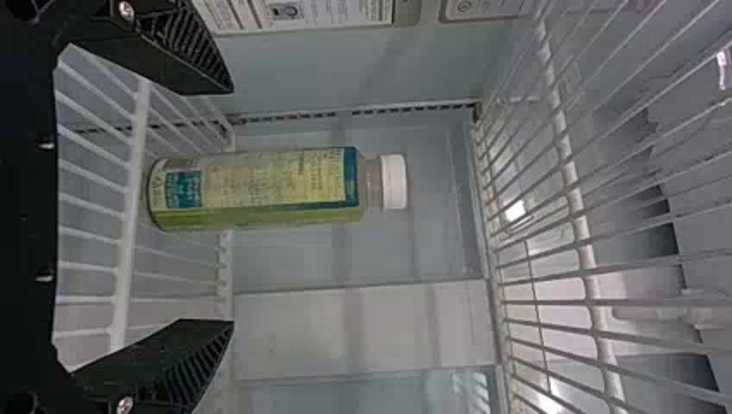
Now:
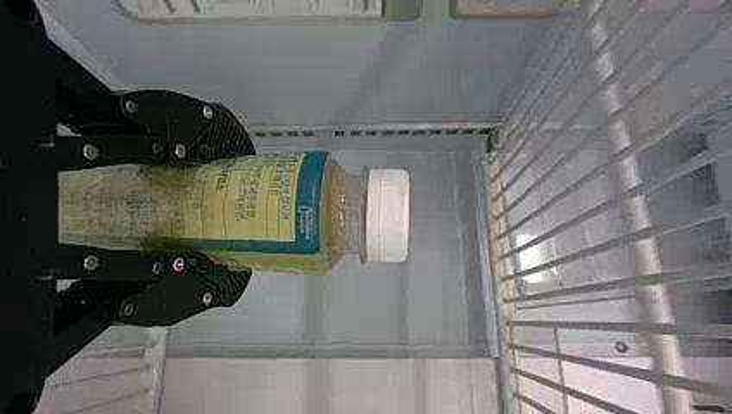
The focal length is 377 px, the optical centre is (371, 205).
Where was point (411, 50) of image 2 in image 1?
[412, 47]
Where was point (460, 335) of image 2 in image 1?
[458, 266]
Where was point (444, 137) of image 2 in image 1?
[439, 111]
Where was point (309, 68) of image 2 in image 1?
[336, 63]
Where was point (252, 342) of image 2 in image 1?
[298, 280]
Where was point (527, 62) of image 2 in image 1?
[498, 51]
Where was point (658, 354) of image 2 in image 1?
[575, 230]
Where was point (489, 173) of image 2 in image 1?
[476, 138]
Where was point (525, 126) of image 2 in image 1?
[499, 101]
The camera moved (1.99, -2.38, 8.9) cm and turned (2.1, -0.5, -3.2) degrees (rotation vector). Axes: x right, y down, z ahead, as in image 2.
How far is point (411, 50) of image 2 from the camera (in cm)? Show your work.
Same point in image 1: (412, 47)
Lens distortion: small
Corrected for the turn = (412, 47) rotated by (-2.1, 0.5, 3.2) degrees = (423, 65)
Shift in y = 65 - 50 = 15 px
Pixels from centre = 65 - 205 = -140 px
Depth = (focal length · move down - pixels from centre · move ahead) / shift = (377 · (-2.38) - (-140) · 8.9) / 15 = (-897.26 - (-1246)) / 15 = 348.74 / 15 = 23.2 cm
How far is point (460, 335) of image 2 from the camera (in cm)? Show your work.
Same point in image 1: (458, 266)
Lens distortion: small
Corrected for the turn = (458, 266) rotated by (-2.1, 0.5, 3.2) degrees = (458, 285)
Shift in y = 285 - 335 = -50 px
Pixels from centre = 285 - 205 = 80 px
Depth = (focal length · move down - pixels from centre · move ahead) / shift = (377 · (-2.38) - 80 · 8.9) / (-50) = (-897.26 - 712) / (-50) = -1609.26 / (-50) = 32.2 cm
